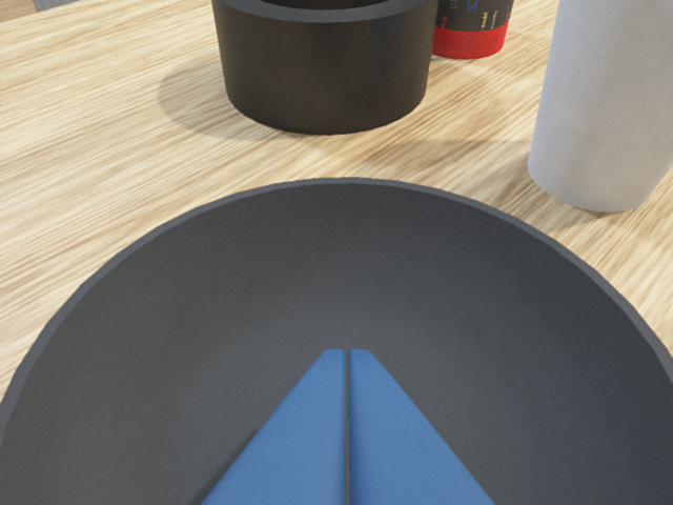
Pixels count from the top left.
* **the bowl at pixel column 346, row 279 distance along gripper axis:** 4.2 centimetres
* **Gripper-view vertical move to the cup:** Up
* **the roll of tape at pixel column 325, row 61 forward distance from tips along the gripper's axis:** 11.9 centimetres
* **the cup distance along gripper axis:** 7.2 centimetres
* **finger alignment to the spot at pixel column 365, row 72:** 0.7 centimetres to the right / 5.2 centimetres up
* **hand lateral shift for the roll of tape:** 0.8 centimetres to the left
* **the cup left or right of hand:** Right
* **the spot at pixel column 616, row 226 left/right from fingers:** 9.6 centimetres to the right
